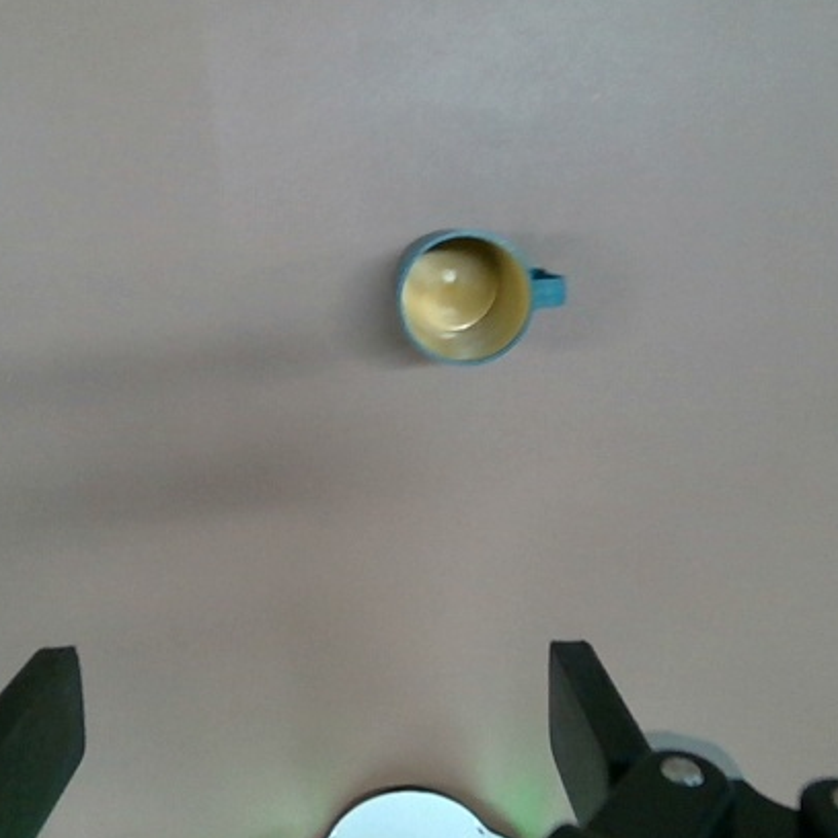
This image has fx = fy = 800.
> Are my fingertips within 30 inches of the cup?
yep
